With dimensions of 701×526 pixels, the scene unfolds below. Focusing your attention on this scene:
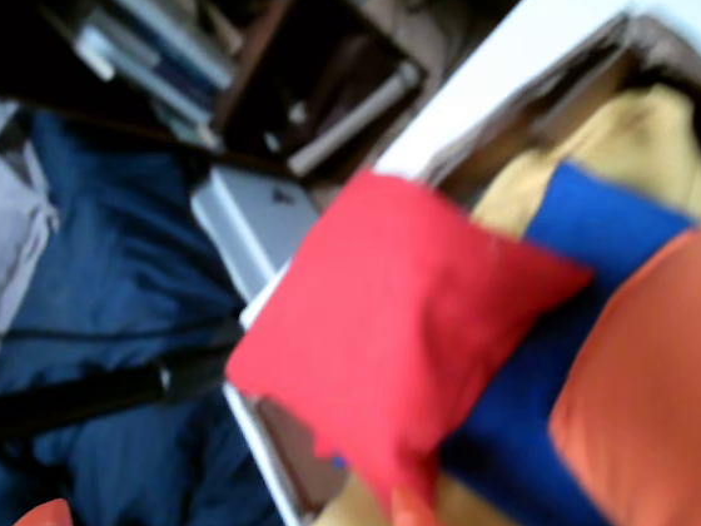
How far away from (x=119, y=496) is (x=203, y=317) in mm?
221

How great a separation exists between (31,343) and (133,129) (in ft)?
1.002

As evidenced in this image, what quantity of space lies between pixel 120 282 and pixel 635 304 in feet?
1.952

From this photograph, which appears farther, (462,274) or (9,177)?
(9,177)

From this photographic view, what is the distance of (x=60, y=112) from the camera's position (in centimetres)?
52.6

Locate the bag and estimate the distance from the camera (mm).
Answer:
[392, 332], 108 mm

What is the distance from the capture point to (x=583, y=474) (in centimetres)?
9.2

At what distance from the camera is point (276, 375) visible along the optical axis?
132mm

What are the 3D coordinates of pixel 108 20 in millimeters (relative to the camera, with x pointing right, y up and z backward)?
(-273, 273, -511)

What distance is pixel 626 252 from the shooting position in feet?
0.363

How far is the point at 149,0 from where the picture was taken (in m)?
0.505

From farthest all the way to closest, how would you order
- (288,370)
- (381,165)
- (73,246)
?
1. (73,246)
2. (381,165)
3. (288,370)

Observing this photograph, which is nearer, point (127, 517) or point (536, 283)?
point (536, 283)

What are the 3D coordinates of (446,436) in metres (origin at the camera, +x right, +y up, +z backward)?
(0.026, -0.046, -0.114)

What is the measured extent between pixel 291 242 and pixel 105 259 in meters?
0.284

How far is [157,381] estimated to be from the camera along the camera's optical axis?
25.2cm

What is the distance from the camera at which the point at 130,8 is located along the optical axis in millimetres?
505

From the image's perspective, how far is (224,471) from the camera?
427mm
